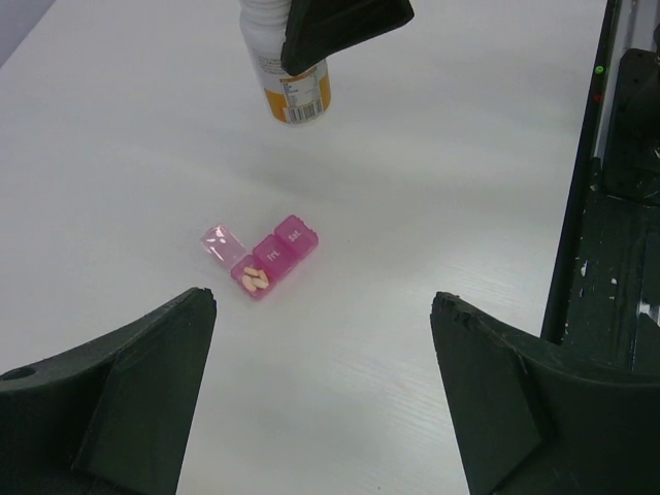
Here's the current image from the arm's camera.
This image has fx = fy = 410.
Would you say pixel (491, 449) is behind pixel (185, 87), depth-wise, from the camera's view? no
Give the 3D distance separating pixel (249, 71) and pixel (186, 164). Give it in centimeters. approx. 14.3 cm
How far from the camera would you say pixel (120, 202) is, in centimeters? approx. 43.6 cm
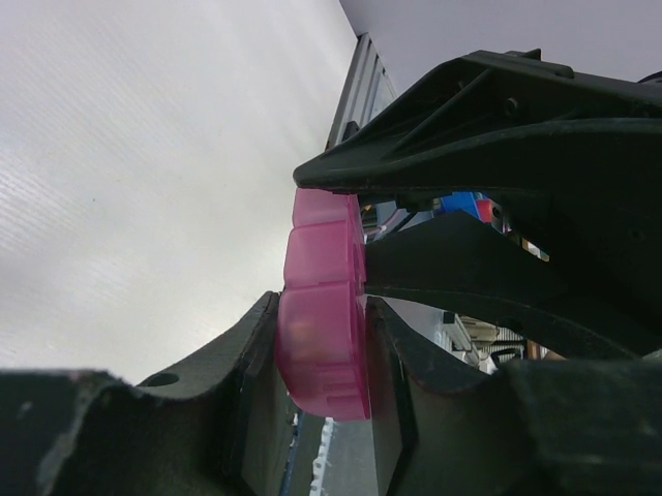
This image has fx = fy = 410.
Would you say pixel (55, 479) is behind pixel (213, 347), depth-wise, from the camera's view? no
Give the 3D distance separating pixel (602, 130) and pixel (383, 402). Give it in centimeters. approx. 8.3 cm
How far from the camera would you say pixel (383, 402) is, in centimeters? approx. 10.2 cm
